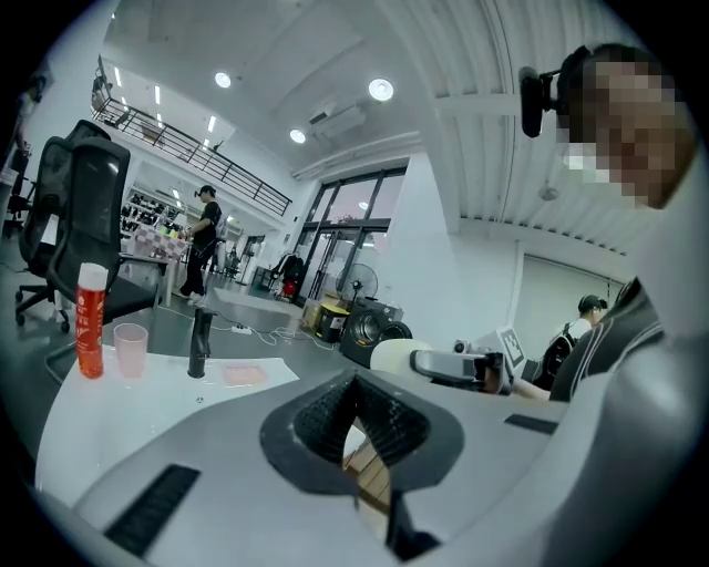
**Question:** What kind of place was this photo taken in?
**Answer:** A large indoor workshop or lab

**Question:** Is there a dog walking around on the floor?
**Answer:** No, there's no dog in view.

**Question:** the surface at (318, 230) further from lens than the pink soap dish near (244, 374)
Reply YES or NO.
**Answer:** YES

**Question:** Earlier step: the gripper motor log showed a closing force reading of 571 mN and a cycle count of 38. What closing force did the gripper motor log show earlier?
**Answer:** The log showed a closing force of 571 mN.

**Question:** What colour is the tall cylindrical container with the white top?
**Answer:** Red

